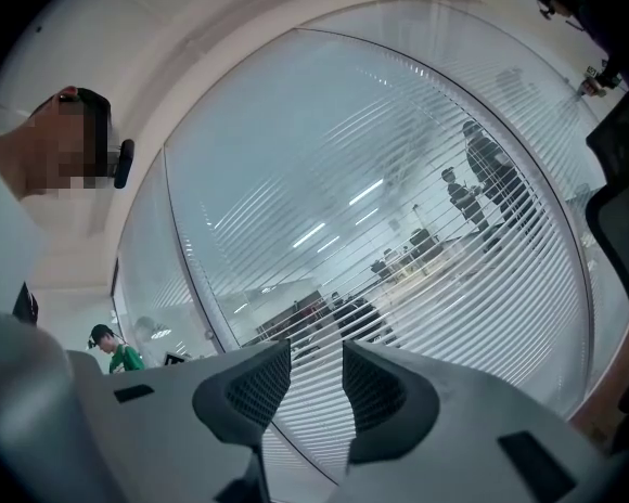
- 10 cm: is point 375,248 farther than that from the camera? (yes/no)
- Yes
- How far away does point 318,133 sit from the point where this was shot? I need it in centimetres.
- Approximately 39.6 cm.
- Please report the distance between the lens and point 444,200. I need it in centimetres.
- I'd estimate 29.6 cm.
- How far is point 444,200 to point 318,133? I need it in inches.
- That's roughly 14.0 in.
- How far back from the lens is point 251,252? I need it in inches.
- Roughly 17.2 in from the viewpoint.
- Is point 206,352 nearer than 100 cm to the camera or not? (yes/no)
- Yes
